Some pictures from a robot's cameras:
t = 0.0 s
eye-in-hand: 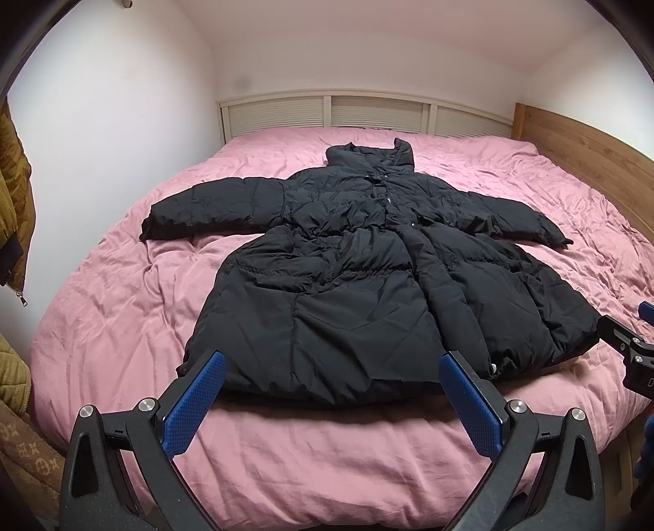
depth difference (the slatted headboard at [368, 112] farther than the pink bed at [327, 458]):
1292mm
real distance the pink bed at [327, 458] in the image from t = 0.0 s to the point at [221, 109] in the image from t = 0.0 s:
2063mm
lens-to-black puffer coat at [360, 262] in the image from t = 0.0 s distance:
337mm
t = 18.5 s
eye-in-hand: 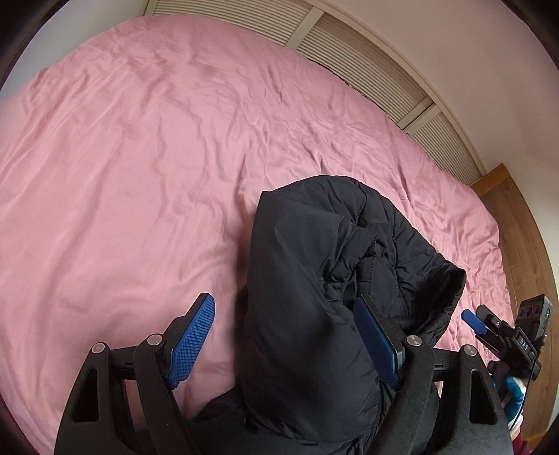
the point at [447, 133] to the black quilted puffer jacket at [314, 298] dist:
1302mm
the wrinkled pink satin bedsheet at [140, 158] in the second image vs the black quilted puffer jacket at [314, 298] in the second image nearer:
the black quilted puffer jacket
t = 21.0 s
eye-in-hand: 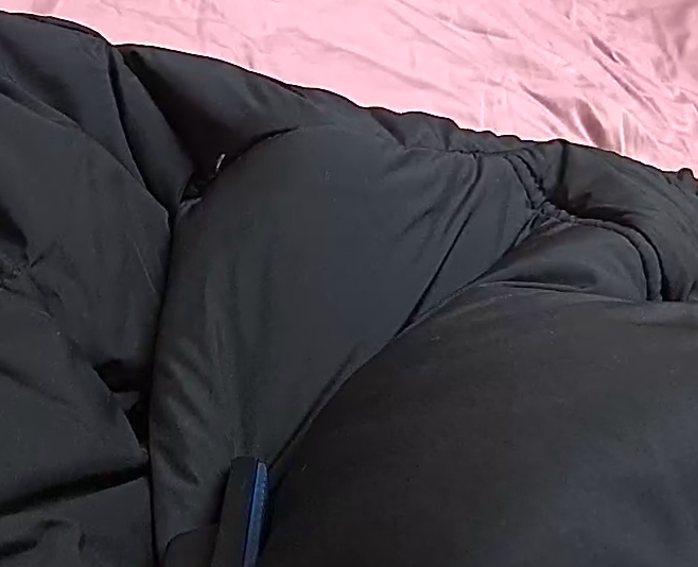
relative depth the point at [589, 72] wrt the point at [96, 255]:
444mm
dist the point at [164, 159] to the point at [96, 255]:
39mm
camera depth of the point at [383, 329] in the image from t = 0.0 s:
243mm
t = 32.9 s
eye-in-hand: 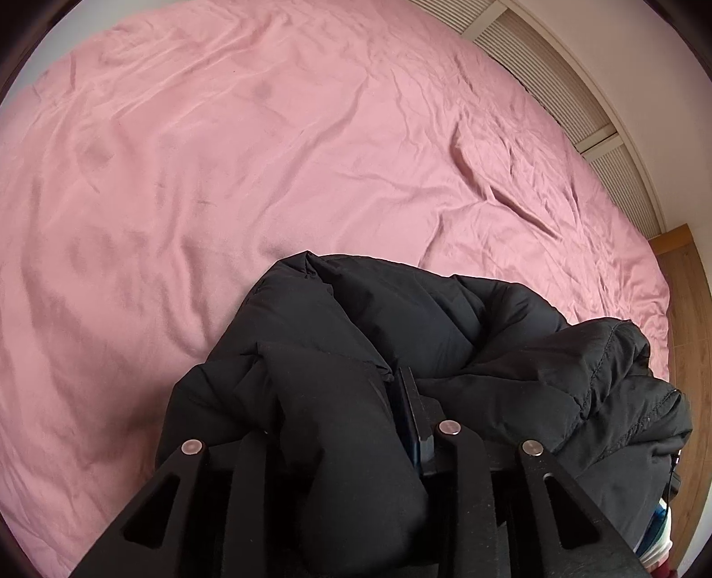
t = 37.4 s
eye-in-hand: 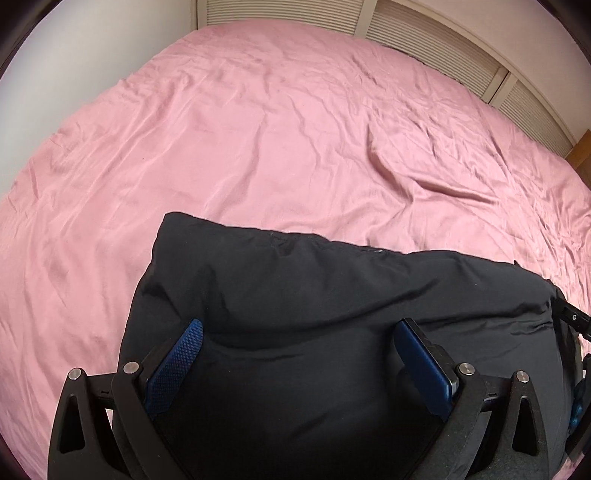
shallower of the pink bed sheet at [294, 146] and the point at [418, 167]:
the pink bed sheet at [294, 146]
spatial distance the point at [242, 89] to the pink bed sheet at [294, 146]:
137mm
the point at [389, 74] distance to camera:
421mm
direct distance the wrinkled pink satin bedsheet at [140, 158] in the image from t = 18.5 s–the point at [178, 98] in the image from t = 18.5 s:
130mm
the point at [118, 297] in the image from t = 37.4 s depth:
135mm
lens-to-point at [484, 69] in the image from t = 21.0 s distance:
453mm
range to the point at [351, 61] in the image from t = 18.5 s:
691mm
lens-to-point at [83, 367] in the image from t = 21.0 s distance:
121mm
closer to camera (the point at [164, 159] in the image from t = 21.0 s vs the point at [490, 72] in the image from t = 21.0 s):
the point at [164, 159] in the image from t = 21.0 s
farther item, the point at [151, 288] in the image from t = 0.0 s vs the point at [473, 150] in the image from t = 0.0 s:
the point at [473, 150] in the image from t = 0.0 s
